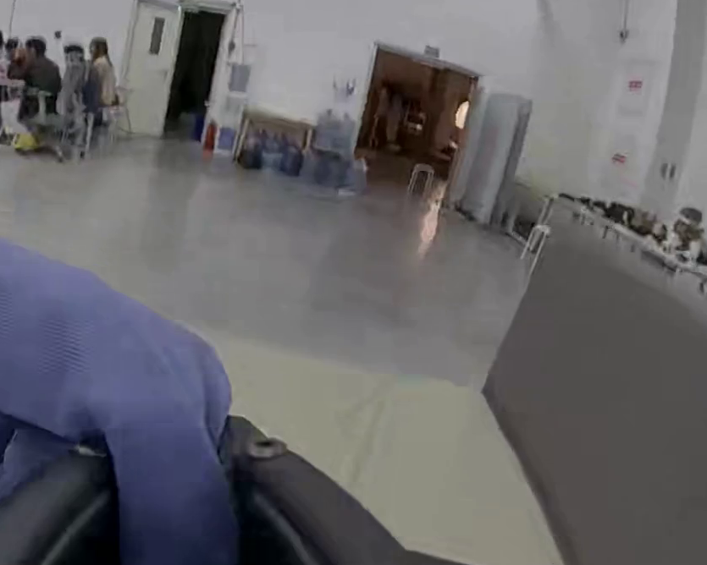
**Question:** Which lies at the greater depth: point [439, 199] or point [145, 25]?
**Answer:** point [439, 199]

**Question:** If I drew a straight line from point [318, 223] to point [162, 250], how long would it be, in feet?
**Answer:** 6.2

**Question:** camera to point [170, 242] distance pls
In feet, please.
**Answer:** 9.9

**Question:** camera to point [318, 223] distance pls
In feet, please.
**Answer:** 14.7

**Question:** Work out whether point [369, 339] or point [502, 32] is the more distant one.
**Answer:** point [502, 32]

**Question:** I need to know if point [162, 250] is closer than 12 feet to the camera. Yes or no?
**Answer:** yes

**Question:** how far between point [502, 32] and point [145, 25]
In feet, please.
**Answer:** 17.3

